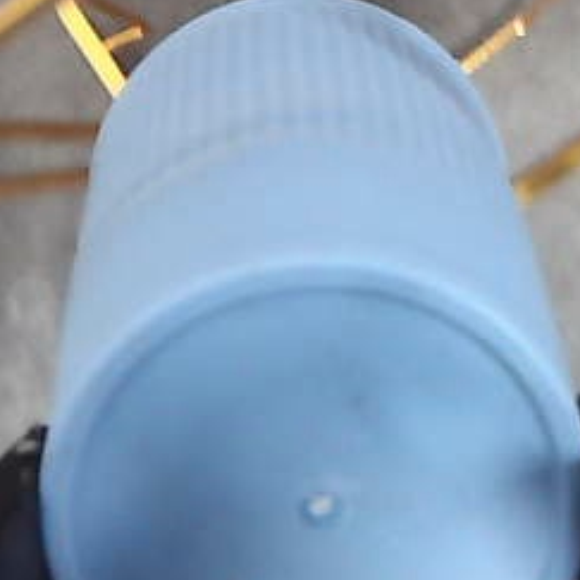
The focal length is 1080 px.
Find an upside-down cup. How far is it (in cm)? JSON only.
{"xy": [316, 485], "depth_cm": 10.8}
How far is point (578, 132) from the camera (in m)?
0.283
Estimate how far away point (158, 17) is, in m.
0.299
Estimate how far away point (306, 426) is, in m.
0.106
